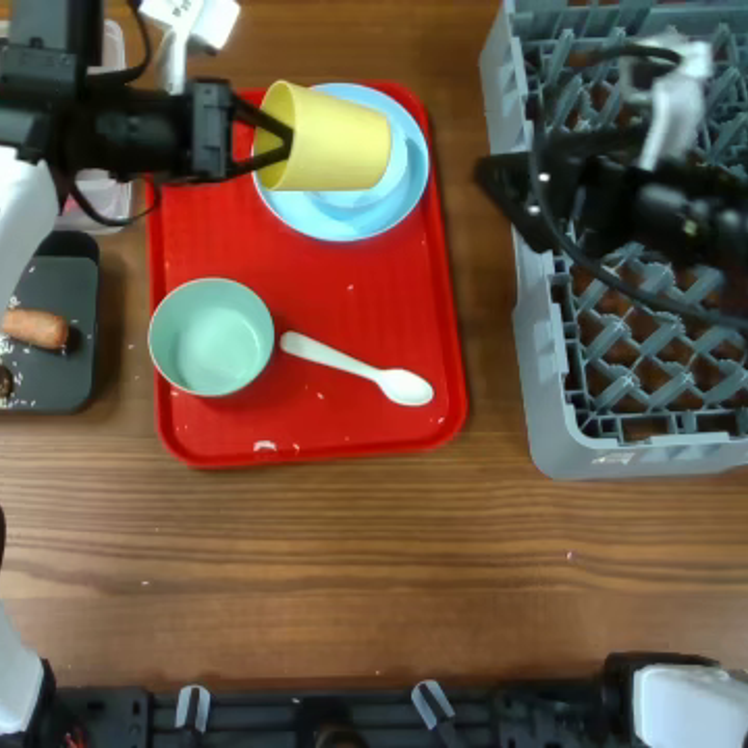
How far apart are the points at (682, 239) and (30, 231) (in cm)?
38.8
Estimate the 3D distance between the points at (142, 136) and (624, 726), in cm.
54.6
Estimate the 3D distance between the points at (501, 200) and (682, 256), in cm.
11.7
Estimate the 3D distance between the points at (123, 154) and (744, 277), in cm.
39.1
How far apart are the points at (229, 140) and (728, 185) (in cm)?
32.9
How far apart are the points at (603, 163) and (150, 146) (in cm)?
29.4
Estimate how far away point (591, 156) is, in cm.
57.6
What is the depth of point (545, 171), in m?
0.581
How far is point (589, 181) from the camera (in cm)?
58.3
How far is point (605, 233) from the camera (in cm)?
58.9
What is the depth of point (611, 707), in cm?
70.2
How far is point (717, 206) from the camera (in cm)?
56.1
